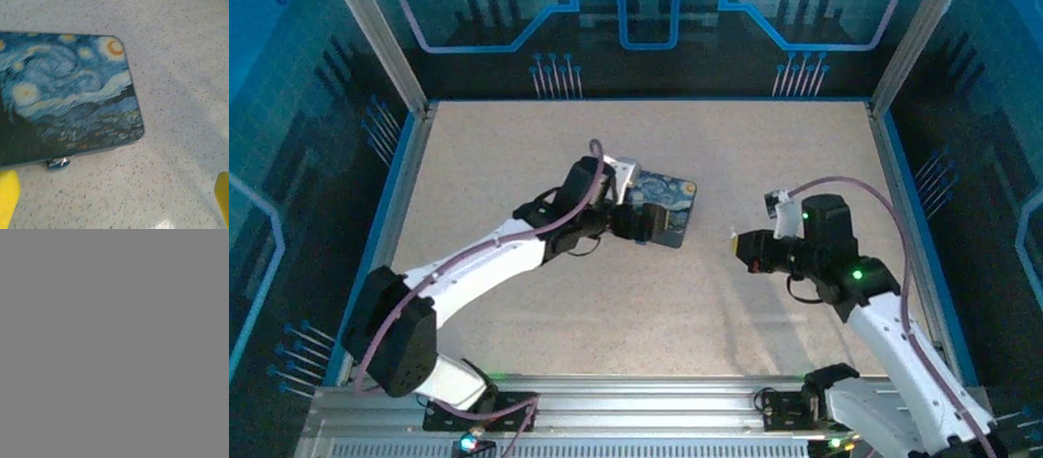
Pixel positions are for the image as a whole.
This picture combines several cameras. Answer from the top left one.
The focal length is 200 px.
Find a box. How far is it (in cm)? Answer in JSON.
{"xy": [42, 88], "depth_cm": 18.7}
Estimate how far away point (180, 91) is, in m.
0.34
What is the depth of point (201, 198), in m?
0.29
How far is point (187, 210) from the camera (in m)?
0.28
